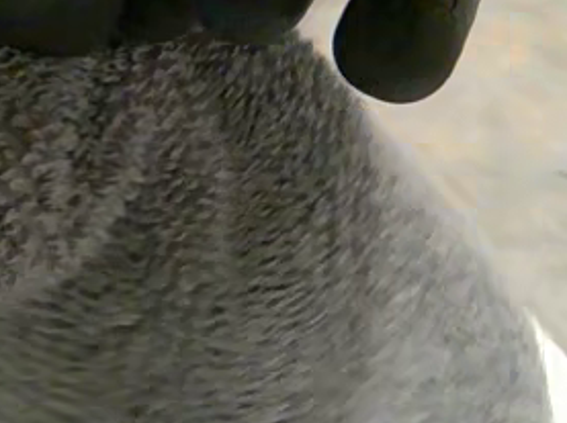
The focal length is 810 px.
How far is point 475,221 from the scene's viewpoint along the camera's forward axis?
0.737m

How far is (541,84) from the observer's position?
28.28 inches

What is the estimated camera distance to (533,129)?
71.8cm

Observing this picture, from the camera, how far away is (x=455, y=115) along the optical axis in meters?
0.766

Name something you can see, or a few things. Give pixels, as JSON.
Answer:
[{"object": "towel", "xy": [111, 295]}]

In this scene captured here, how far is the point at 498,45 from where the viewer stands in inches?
29.52
